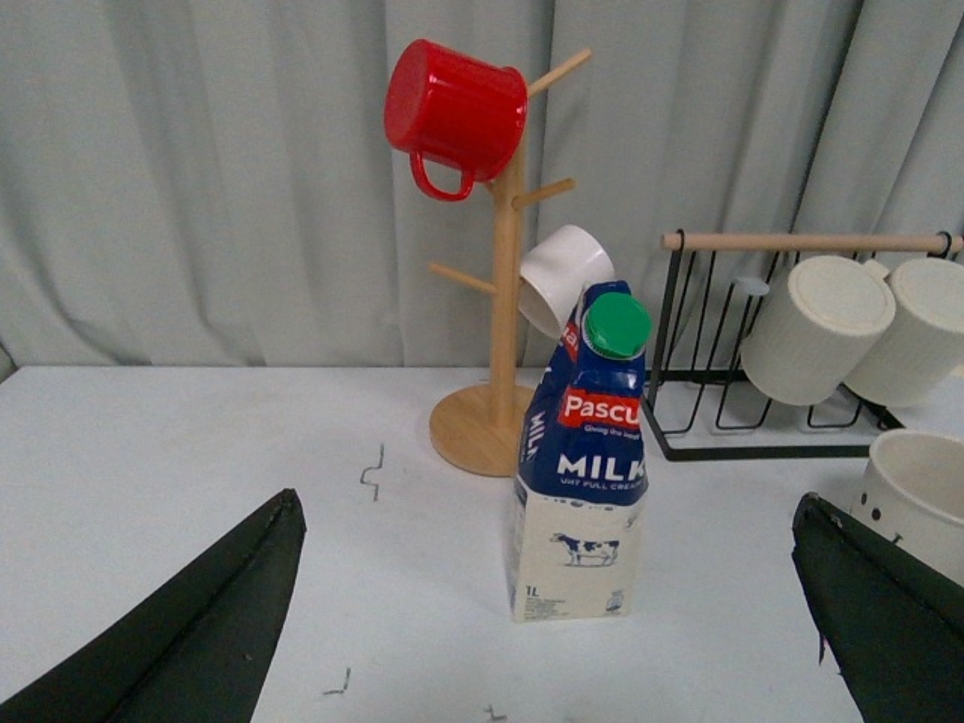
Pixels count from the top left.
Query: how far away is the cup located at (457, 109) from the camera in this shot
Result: The cup located at (457, 109) sits about 0.355 meters away.
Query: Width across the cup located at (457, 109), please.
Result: It measures about 0.091 meters.
